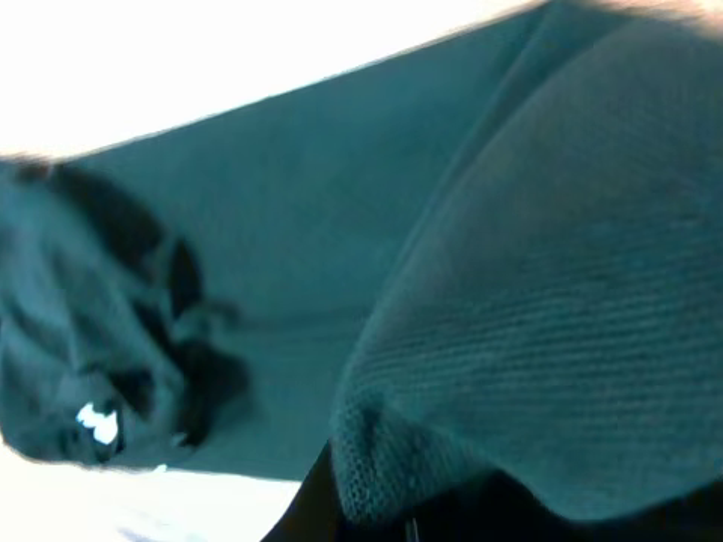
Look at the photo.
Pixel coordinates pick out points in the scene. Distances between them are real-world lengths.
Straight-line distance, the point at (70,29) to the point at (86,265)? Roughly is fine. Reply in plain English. 133 millimeters or so.
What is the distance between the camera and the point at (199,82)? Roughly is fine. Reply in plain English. About 238 millimeters.
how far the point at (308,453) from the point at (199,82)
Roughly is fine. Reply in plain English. Best guess: 192 millimeters.
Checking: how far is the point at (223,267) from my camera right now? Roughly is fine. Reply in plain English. About 245 millimeters.
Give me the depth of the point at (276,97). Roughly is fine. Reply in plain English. It's about 219 millimeters away.
